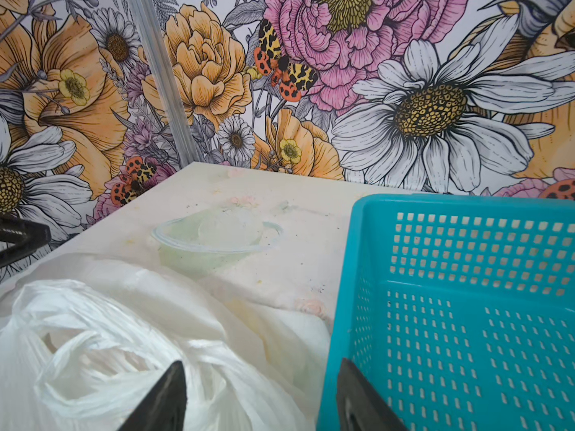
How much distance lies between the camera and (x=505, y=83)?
16.46 inches

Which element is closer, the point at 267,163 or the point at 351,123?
the point at 351,123

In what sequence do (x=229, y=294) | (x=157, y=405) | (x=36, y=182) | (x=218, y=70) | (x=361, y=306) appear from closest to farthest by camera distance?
(x=157, y=405), (x=361, y=306), (x=229, y=294), (x=36, y=182), (x=218, y=70)

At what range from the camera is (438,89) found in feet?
1.498

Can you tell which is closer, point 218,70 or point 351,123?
point 351,123

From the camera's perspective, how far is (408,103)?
48.4cm

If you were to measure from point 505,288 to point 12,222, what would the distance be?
50.4cm

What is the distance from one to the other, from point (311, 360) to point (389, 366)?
0.254ft

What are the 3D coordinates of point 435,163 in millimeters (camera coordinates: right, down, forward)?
(272, -88, 514)

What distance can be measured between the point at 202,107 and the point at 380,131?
1.551 feet

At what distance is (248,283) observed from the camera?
1.219 feet

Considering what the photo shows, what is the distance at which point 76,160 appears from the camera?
0.545 meters

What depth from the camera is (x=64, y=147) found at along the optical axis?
524 millimetres

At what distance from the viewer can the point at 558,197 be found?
0.460 m

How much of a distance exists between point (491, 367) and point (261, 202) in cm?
41.5

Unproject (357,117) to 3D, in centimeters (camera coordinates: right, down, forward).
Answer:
(13.6, -18.0, 53.5)

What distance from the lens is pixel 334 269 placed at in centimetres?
37.9

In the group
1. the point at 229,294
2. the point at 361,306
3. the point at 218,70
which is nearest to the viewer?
the point at 361,306

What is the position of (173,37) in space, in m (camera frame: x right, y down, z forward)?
(-0.291, -0.419, 0.640)

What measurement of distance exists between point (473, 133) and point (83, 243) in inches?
29.72

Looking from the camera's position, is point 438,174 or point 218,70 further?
point 218,70

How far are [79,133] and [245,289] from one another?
1.730ft

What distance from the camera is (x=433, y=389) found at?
247mm
